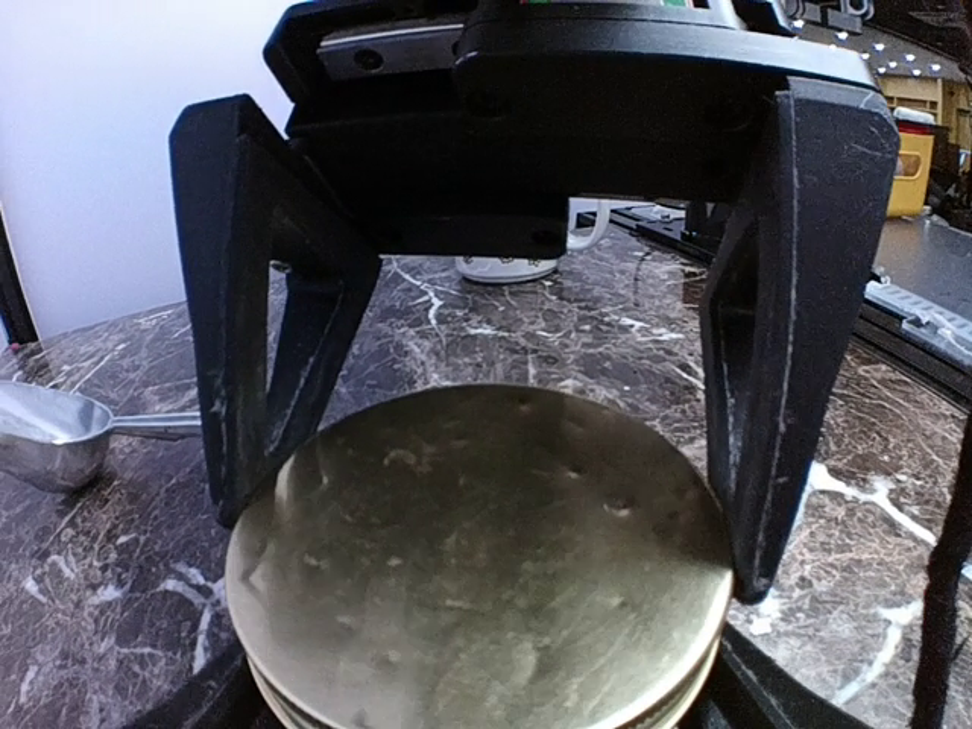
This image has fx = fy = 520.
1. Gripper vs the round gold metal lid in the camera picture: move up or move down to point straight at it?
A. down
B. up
B.
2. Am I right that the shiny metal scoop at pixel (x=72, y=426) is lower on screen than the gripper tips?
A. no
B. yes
A.
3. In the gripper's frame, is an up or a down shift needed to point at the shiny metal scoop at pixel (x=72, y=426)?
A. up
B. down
B.
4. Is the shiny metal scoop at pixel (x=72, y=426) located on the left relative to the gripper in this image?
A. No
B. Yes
B.
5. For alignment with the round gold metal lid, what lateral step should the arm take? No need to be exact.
Left 2 mm
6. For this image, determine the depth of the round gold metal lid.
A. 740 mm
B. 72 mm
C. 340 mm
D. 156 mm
B.
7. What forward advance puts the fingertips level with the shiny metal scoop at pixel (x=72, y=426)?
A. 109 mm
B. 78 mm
A.
